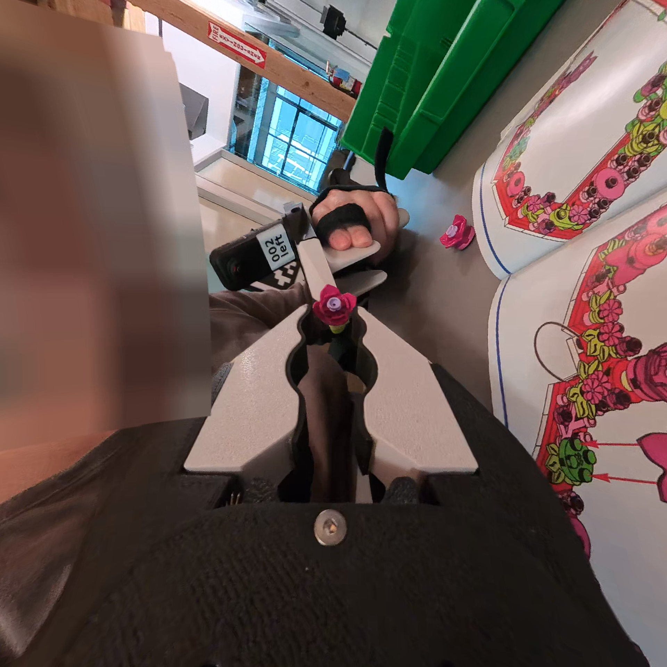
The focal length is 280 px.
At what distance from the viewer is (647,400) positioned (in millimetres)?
70

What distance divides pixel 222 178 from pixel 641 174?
4068 millimetres

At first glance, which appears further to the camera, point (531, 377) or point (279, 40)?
point (279, 40)

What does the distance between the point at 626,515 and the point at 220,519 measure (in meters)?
0.094

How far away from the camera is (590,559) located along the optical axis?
0.234ft

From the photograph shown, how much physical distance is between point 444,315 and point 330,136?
5865 millimetres

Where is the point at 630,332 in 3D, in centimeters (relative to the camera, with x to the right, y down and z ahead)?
(8.2, 0.0, 7.7)

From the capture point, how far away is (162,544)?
4.8 cm

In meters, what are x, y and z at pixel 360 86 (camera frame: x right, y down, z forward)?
(0.222, -2.064, 2.337)

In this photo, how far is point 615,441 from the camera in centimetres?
7.4

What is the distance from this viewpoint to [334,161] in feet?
16.256

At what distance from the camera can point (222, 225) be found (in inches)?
113.86

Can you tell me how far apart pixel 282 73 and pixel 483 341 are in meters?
3.052

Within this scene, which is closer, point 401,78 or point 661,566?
point 661,566

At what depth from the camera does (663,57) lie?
0.279 ft

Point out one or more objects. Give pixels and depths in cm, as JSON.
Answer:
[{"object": "magenta flower", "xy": [334, 306], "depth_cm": 14.5}, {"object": "green bin", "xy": [433, 83], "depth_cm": 21.9}, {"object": "open instruction booklet", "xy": [563, 324], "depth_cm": 9.5}]

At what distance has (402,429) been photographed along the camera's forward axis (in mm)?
72

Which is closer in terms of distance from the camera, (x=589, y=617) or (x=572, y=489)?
(x=589, y=617)
